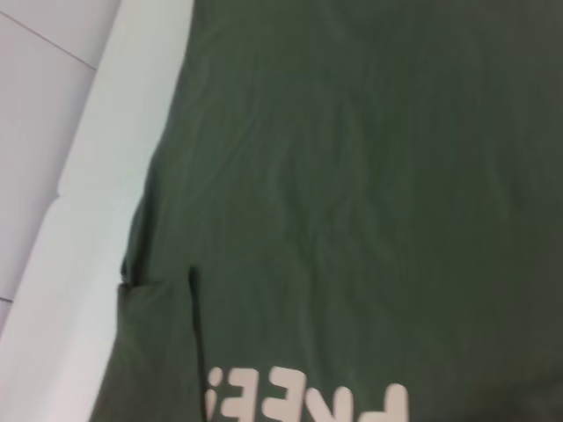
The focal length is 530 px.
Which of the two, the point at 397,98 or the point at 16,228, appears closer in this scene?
the point at 397,98

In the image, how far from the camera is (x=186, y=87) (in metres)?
0.614

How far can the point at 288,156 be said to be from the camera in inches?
17.23

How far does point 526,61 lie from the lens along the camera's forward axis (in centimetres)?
32.0

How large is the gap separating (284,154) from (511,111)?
18.6 cm

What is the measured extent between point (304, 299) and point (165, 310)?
0.157 m

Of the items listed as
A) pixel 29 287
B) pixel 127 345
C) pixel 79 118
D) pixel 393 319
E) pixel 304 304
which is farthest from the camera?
pixel 79 118

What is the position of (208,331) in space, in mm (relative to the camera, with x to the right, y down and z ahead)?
(-61, 94, 421)

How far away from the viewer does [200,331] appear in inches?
16.86

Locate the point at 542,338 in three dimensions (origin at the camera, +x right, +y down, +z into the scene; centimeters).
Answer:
(12.1, 5.9, 25.5)

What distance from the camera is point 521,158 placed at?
29.8 cm

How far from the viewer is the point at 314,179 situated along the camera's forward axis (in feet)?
1.328

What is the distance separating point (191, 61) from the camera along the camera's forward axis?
0.631m

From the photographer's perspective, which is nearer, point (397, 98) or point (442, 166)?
point (442, 166)

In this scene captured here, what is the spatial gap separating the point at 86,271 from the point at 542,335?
495mm

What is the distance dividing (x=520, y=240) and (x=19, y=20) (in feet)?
2.531

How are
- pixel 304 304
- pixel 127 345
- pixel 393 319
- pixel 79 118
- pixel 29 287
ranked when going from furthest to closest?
pixel 79 118, pixel 29 287, pixel 127 345, pixel 304 304, pixel 393 319

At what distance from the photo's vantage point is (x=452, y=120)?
339 millimetres

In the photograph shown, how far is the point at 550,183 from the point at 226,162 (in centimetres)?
29.2

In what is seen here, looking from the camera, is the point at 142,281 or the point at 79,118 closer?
the point at 142,281

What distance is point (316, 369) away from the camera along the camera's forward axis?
1.106ft

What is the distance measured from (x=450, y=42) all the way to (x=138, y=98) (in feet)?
1.476

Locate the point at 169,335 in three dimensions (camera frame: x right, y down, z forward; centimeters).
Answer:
(-9.9, 10.3, 44.9)
